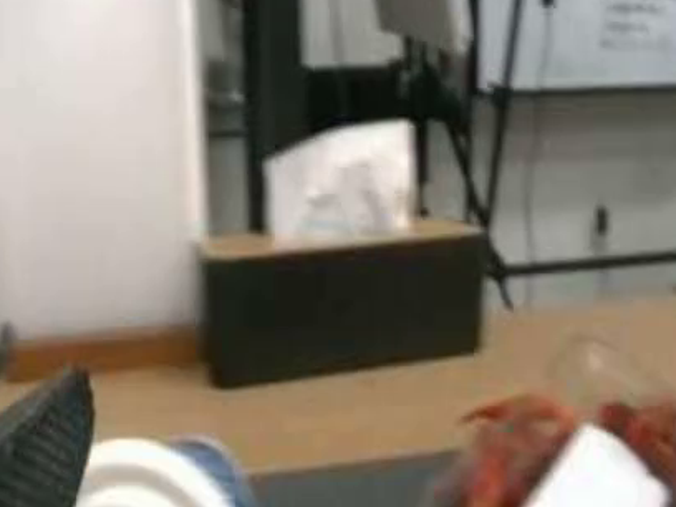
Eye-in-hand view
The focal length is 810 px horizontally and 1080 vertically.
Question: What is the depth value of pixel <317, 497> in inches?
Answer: 18.0 in.

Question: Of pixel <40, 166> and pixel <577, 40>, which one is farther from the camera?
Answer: Pixel <577, 40>.

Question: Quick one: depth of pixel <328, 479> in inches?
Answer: 18.6 in.

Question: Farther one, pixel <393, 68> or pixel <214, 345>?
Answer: Pixel <393, 68>.

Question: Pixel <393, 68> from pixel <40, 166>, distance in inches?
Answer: 70.4 in.

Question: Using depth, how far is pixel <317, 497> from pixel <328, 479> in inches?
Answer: 0.7 in.

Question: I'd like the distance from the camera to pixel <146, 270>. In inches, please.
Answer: 25.7 in.

